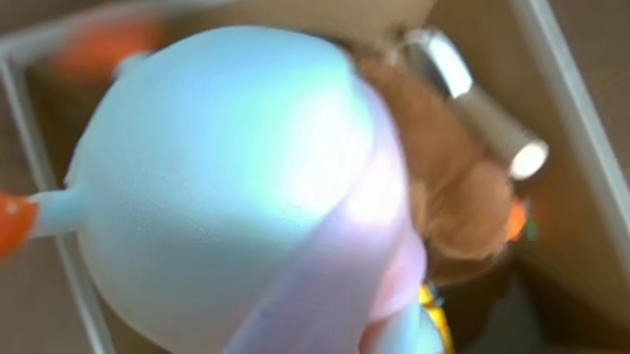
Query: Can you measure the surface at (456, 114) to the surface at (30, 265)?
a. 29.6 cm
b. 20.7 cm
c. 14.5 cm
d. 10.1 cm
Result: b.
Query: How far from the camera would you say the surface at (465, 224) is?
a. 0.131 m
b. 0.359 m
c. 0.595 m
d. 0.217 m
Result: d.
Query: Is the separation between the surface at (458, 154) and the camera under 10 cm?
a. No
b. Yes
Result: a.
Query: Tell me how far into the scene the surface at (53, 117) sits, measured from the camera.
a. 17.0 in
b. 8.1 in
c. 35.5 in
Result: b.
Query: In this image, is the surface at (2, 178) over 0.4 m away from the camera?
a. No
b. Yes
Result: a.
